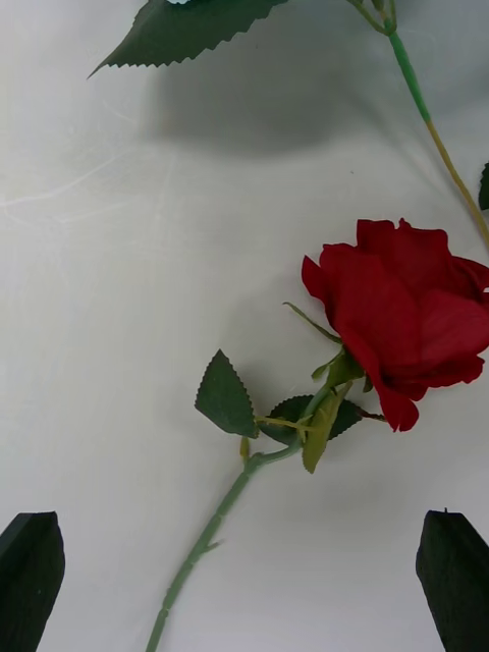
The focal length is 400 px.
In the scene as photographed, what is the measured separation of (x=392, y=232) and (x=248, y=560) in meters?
0.20

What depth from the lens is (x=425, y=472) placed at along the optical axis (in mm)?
228

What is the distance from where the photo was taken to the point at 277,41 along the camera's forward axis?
0.19 m

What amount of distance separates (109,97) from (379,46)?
0.438 feet

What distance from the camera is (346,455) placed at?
0.738 feet

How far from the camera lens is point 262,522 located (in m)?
0.23

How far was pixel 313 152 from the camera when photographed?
0.20 m

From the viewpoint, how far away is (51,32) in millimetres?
186

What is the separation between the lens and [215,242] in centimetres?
20.4

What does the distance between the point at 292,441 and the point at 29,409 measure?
0.473 feet

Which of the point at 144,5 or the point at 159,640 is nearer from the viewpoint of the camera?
the point at 144,5

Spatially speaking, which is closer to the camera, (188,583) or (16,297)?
(16,297)

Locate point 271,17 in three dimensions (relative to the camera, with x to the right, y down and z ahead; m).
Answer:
(0.014, -0.148, 0.189)

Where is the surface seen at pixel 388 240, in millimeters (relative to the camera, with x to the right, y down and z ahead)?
(72, -42, 195)

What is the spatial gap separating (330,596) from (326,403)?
12.8 cm

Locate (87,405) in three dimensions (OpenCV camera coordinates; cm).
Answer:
(-8.4, 4.3, 21.5)

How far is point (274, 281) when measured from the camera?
0.684 feet

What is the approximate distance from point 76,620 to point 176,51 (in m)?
0.30

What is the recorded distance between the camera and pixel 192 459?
8.74 inches
